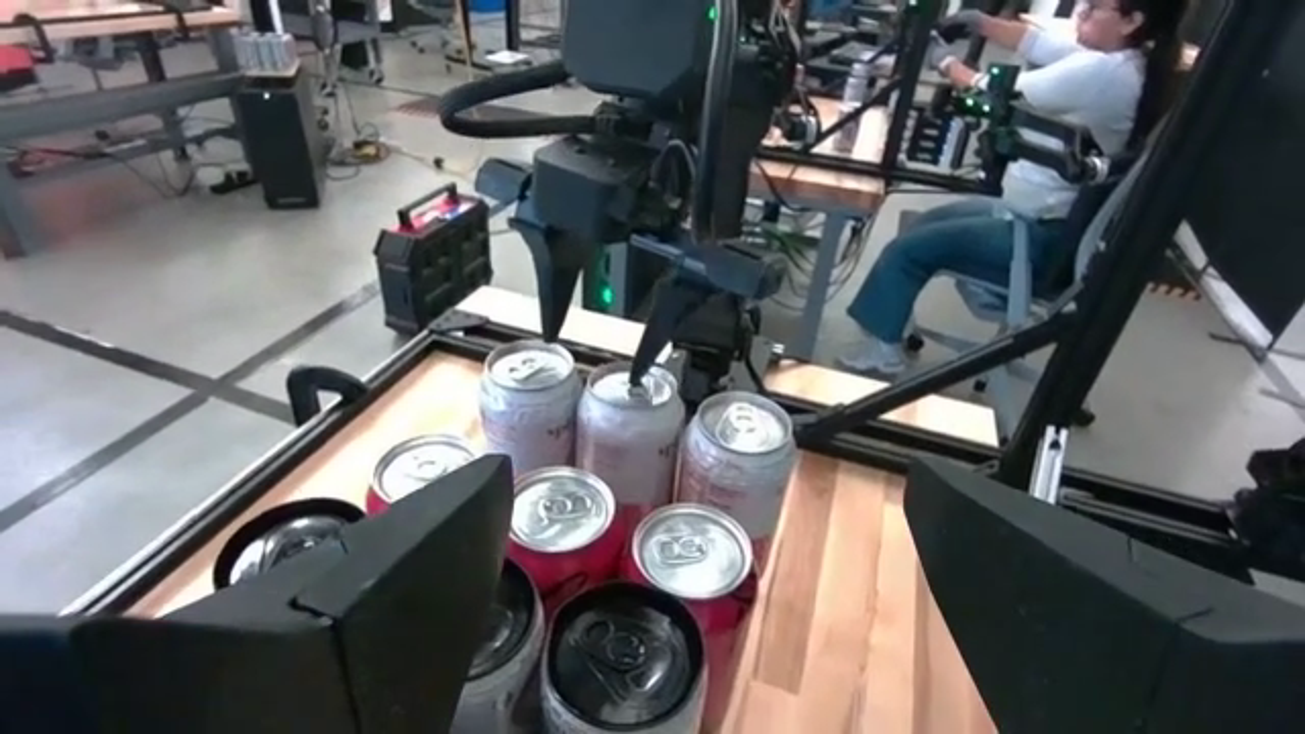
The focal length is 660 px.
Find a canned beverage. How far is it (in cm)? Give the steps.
Location: (527, 380)
Edge pixels: (480, 408), (576, 408)
Size in pixels = 576 − 480 = 96 px
Actual size ≈ 5.9 cm
Distance from the camera = focal length × actual size ÷ size in pixels = 660 × 5.9 ÷ 96 = 40.6 cm
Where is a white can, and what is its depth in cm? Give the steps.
Location: (633, 414)
Edge pixels: (578, 439), (677, 451)
Size in pixels = √((677 − 578)² + (451 − 439)²) = 100 px
Actual size ≈ 5.9 cm
Distance from the camera = focal length × actual size ÷ size in pixels = 660 × 5.9 ÷ 100 = 38.9 cm
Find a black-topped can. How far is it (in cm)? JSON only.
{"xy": [504, 661], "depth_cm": 21.3}
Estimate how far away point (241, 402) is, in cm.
210.2
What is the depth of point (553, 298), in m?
0.399
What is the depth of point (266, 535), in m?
0.247
